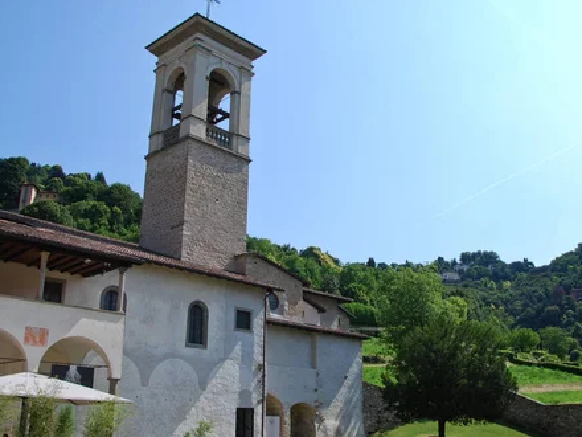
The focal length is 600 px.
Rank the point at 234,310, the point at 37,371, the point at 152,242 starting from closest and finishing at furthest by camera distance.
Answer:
1. the point at 37,371
2. the point at 234,310
3. the point at 152,242

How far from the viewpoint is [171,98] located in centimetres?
3639

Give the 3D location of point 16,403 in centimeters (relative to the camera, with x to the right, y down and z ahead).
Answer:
(-892, 601, 1994)

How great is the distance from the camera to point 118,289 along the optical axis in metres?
23.0

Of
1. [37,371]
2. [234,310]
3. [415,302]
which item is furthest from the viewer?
[415,302]

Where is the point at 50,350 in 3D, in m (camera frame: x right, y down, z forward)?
(-8.68, 4.77, 22.17)

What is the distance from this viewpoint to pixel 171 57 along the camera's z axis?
36.5 metres

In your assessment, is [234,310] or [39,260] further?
[234,310]

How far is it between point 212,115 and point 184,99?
2.98m

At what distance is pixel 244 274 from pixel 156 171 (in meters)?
7.71

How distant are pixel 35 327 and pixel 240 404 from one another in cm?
1187

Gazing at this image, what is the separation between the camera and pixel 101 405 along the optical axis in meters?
16.0

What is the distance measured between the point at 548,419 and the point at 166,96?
29.8 meters

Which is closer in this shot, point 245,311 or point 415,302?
point 245,311

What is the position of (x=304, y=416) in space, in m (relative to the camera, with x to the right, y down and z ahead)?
(0.76, 10.73, 32.47)

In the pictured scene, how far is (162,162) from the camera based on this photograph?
113 ft

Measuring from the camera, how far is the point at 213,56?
3578cm

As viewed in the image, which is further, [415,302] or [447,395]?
[415,302]

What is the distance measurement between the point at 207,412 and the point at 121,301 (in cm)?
782

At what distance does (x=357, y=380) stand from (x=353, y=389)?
703 mm

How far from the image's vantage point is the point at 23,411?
1578 cm

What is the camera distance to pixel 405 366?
3291 centimetres

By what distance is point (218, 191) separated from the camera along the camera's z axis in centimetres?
3390
